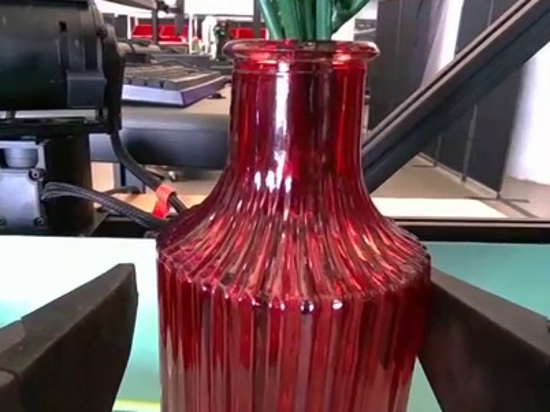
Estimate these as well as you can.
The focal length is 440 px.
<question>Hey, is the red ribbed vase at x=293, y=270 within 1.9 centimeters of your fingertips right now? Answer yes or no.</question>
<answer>No</answer>
